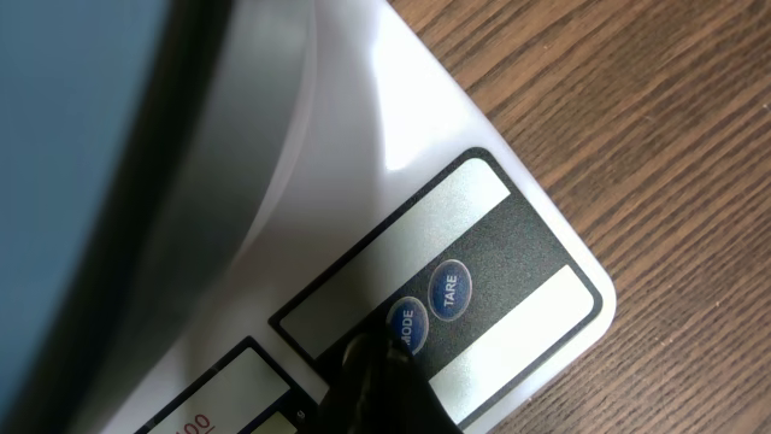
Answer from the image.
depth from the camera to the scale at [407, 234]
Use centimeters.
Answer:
9.7 cm.
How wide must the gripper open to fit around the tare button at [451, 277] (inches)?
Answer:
0.4 in.
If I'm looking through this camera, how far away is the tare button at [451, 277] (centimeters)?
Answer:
9.8 cm.
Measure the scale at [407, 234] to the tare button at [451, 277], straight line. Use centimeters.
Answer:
1.6 cm.
